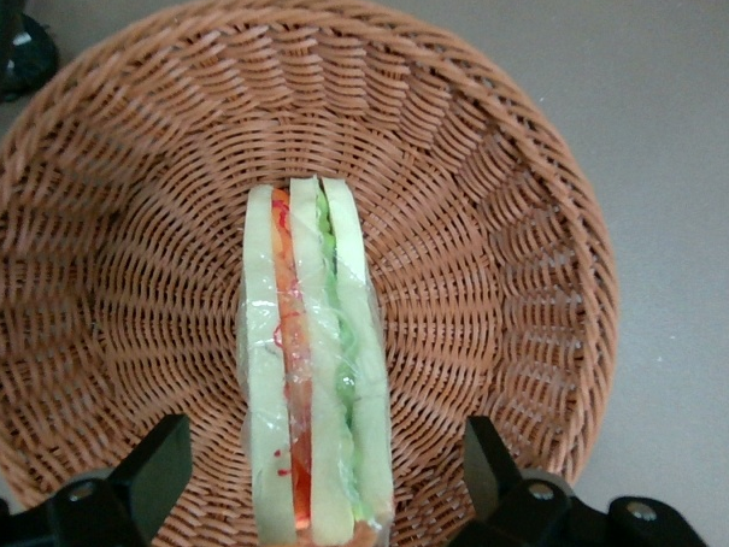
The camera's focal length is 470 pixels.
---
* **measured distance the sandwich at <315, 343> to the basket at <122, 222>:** 5.7 inches
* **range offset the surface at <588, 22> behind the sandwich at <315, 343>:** 3.1 inches
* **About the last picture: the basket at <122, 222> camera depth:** 9.6 inches
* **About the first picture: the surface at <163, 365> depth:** 9.9 inches
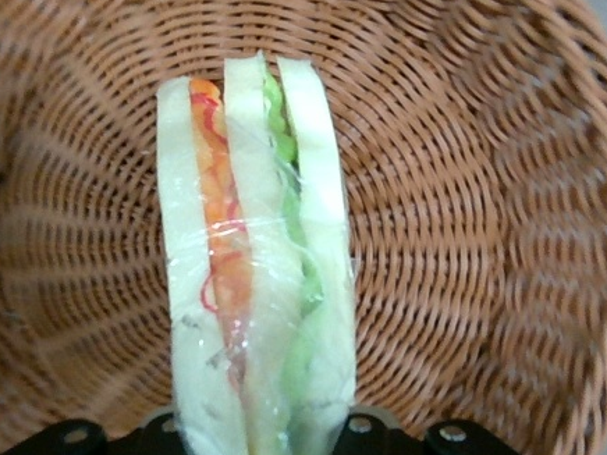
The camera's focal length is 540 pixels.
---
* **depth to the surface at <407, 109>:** 8.4 inches
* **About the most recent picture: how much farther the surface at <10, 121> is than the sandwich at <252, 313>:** 4.3 inches
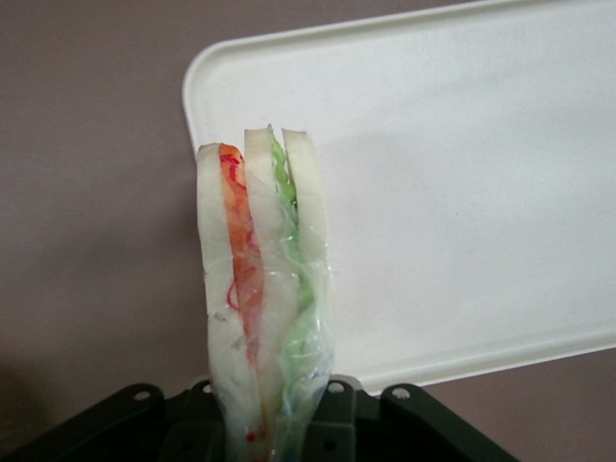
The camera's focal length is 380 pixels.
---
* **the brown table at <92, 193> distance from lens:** 10.4 inches
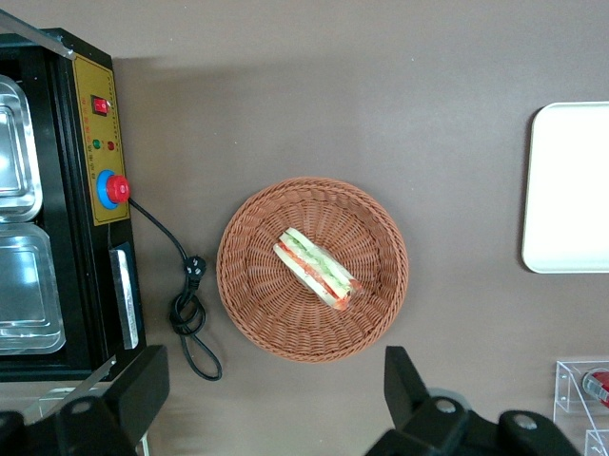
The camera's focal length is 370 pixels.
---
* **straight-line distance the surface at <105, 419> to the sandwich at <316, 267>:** 16.8 inches
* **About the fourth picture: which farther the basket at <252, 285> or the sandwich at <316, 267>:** the basket
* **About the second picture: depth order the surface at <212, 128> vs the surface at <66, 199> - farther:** the surface at <66, 199>
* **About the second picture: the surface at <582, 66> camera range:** 6.6 inches
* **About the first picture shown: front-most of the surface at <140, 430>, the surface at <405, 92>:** the surface at <405, 92>
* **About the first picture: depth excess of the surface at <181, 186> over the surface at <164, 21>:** 1.9 inches
